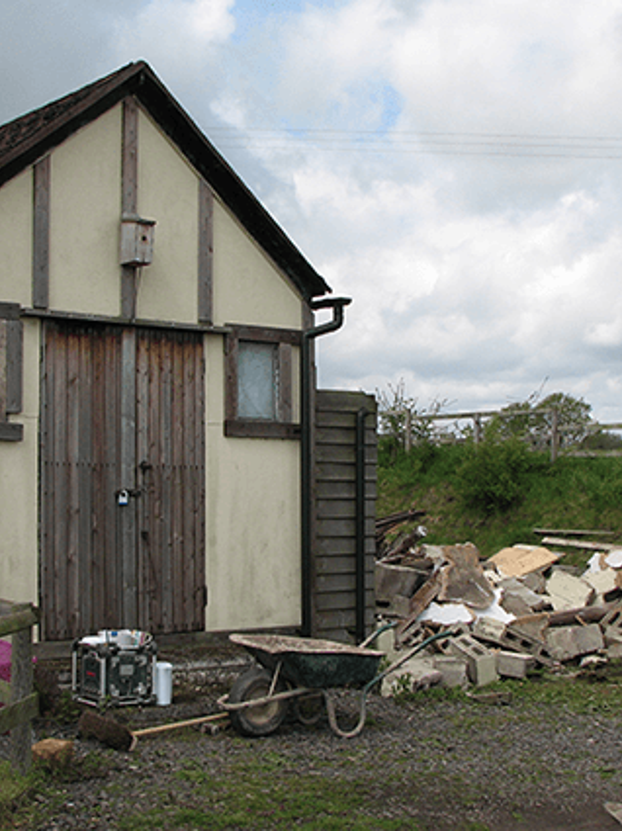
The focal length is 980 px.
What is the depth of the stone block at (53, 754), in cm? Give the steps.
Edge pixels: (32, 754), (74, 754)
Real span: about 25.2 cm
Span in the image = 74 - 32 = 42 px
Distance from the camera = focal length * real span / span in the image = 980 * 25.2 / 42 = 588.0 cm
